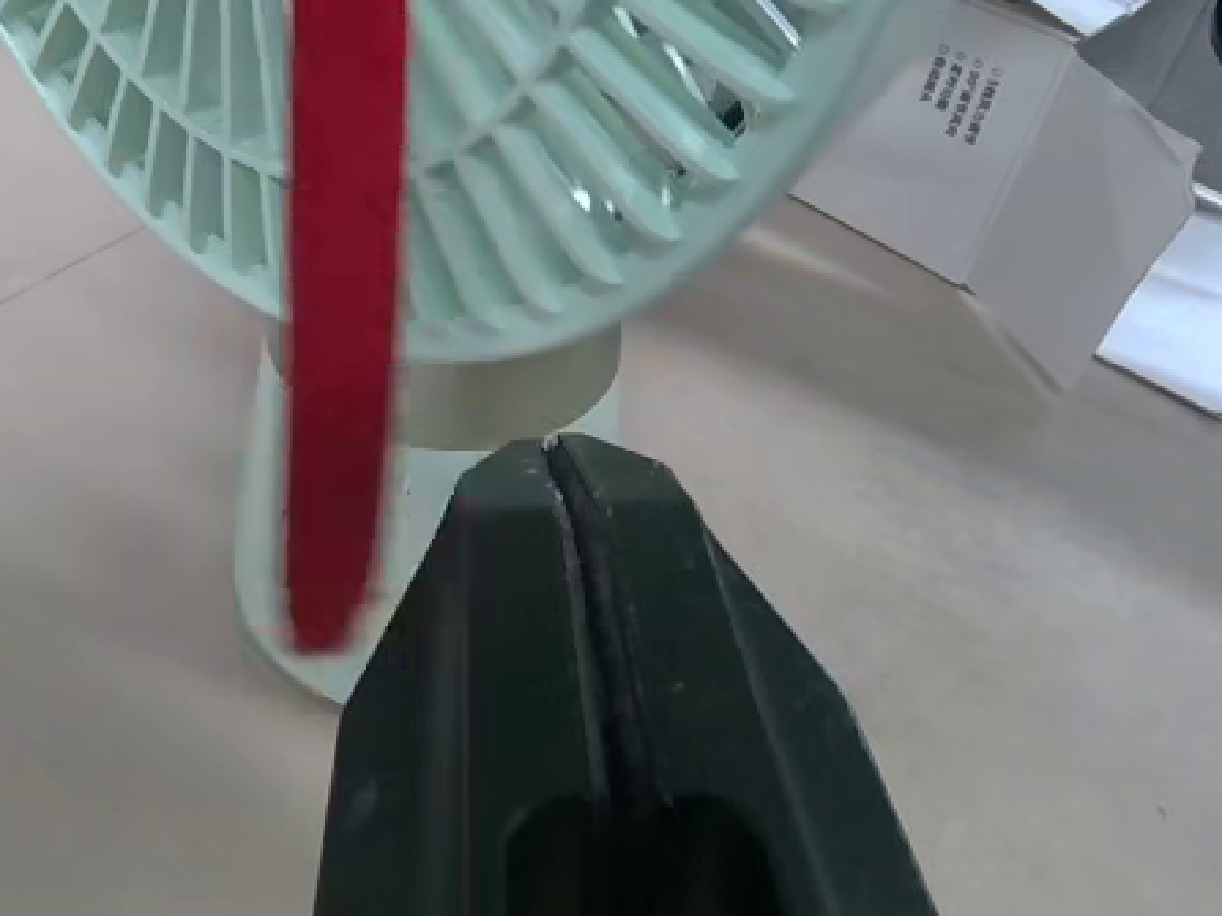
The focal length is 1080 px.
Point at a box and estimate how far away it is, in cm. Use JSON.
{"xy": [1004, 168], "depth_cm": 32.2}
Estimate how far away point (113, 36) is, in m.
0.144
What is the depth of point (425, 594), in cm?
7.0
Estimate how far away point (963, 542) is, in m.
0.255
